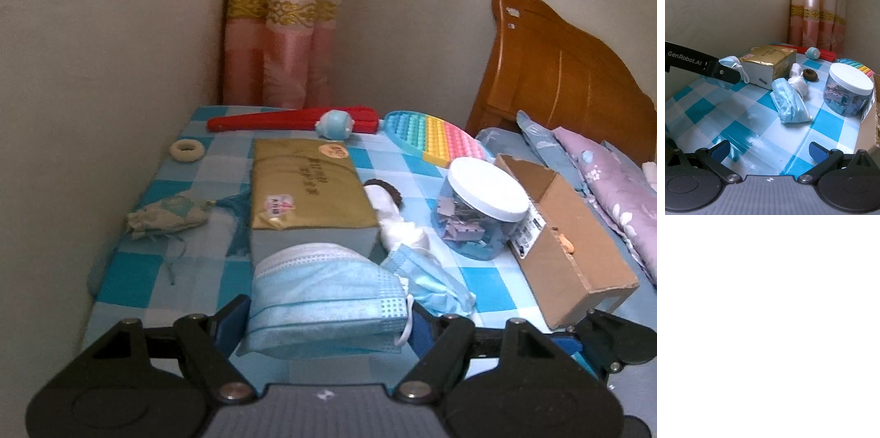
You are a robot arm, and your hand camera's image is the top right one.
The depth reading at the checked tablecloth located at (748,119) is 20.1 centimeters.
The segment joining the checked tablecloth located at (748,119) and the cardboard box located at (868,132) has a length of 18.7 centimeters.
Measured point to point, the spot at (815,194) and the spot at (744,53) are 47.3 centimeters apart.
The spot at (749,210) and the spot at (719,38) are 40.4 centimeters apart.
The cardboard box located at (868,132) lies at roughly 12.7 centimeters from the camera.
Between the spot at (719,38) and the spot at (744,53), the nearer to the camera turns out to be the spot at (719,38).
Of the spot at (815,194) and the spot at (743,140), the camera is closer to the spot at (815,194).
